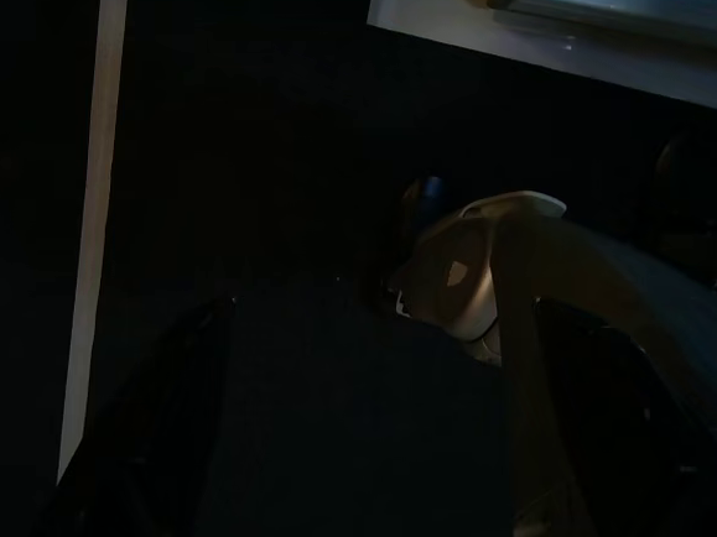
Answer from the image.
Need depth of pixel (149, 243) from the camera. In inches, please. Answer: 25.8
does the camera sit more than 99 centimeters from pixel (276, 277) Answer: no
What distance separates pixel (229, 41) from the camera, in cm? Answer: 60.0
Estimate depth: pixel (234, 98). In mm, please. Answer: 616
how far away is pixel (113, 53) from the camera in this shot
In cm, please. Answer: 60.0
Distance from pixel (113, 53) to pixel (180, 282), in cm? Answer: 29.3
